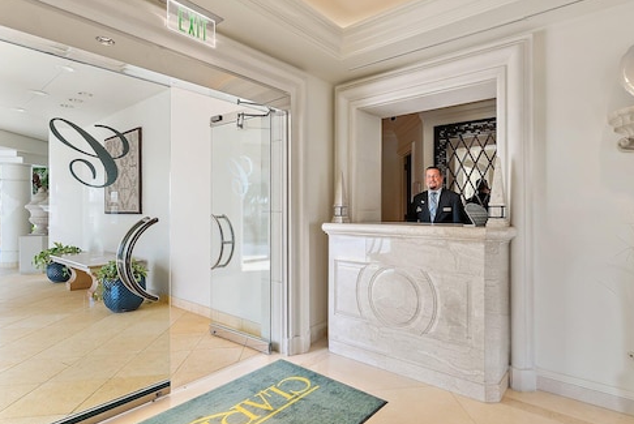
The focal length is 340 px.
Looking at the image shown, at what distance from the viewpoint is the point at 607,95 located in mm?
2038

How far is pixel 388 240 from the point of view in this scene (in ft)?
8.94

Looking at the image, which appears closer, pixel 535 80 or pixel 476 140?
pixel 535 80

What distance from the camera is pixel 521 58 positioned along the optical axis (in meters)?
2.32

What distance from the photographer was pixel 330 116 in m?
3.54

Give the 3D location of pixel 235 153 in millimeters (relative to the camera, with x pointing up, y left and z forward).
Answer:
(620, 828, 3762)

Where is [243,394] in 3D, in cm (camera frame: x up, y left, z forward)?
(-128, 49, 249)

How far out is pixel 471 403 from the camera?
2208 mm

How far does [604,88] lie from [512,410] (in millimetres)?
2187

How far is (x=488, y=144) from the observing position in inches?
172

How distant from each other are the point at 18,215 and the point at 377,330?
97.8 inches

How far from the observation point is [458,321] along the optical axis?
2346mm

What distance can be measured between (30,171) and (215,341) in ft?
6.91

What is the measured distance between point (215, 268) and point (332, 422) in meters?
2.24

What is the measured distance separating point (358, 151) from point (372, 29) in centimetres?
112

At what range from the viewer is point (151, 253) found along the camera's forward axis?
10.7 feet

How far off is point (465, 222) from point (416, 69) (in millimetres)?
1537

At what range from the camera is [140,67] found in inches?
91.4

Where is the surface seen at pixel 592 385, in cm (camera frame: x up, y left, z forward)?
(-116, -185, 210)

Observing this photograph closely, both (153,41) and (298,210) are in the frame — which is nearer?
(153,41)

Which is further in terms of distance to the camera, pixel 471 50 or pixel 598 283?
pixel 471 50

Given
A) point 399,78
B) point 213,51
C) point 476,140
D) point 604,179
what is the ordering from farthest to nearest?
1. point 476,140
2. point 399,78
3. point 213,51
4. point 604,179

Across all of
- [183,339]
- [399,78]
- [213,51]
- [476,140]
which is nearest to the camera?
[213,51]
